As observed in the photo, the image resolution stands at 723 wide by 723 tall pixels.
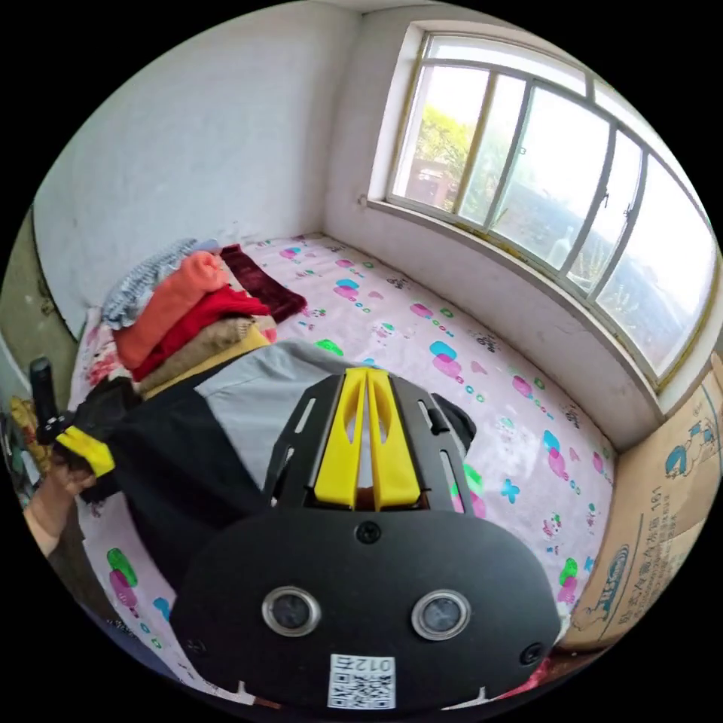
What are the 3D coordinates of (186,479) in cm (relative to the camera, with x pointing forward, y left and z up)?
(14.3, 16.9, -10.7)

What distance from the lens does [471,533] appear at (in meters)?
0.04

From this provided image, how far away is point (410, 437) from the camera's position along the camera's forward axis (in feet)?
0.25

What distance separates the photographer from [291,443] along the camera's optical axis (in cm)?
7.3

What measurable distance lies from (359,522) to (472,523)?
31mm

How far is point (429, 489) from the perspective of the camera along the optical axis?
6.0 cm

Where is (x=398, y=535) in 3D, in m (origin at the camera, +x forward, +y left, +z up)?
(0.043, -0.009, -0.042)

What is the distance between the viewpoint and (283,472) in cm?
6.5

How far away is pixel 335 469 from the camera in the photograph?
66 millimetres

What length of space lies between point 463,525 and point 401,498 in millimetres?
21

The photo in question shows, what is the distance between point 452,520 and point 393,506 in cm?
1.9

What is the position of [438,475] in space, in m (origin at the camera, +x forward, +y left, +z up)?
(0.063, -0.026, -0.036)

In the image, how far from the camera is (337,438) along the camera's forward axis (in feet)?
0.25

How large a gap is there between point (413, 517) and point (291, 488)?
0.125ft

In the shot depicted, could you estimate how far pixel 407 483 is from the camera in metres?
0.06

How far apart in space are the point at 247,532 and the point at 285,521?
0.01 m

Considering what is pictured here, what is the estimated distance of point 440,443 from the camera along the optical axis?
0.07 meters
